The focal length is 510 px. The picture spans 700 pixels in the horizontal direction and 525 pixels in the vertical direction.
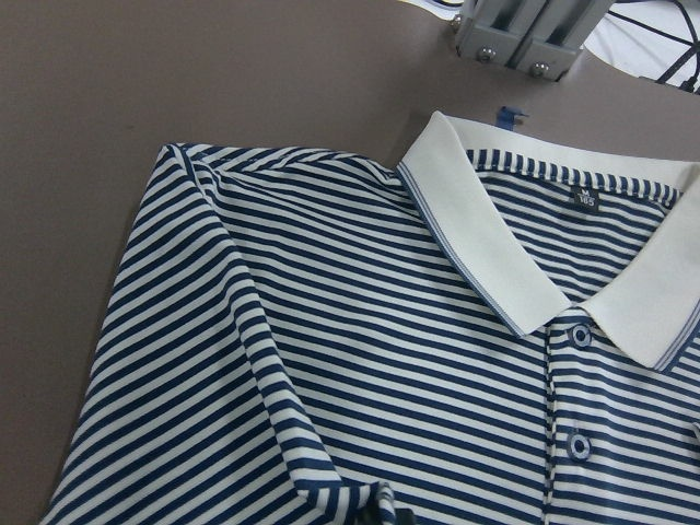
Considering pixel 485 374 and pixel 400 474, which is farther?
pixel 485 374

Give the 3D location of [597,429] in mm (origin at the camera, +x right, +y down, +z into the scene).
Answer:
(106, 71, 219)

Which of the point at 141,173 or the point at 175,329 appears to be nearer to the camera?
the point at 175,329

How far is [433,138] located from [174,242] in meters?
0.134

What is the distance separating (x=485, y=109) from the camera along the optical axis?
0.287 metres

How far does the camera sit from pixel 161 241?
0.710ft

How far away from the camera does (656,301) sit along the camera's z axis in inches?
9.85

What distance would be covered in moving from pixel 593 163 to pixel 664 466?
156 millimetres

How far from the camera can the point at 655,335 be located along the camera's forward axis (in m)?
0.241

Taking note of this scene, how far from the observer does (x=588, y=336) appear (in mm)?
238

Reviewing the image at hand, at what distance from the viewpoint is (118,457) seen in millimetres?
182

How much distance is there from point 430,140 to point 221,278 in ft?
0.405

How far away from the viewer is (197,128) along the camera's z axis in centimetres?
24.8

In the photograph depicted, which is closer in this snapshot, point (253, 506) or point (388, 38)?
point (253, 506)

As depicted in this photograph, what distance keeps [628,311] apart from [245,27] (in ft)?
0.809

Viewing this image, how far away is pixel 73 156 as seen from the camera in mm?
230

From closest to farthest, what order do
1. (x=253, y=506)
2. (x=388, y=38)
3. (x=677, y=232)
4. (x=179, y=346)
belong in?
(x=253, y=506), (x=179, y=346), (x=677, y=232), (x=388, y=38)

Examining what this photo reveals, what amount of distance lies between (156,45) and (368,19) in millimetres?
119

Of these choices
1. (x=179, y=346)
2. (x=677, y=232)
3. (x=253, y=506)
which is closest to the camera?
(x=253, y=506)

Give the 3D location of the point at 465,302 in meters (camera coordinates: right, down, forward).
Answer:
(0.054, 0.017, 0.237)

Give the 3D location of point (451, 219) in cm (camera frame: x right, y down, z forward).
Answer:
(4.8, -2.2, 24.4)

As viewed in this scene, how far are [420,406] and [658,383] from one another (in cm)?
11.9

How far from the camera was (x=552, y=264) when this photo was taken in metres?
0.256
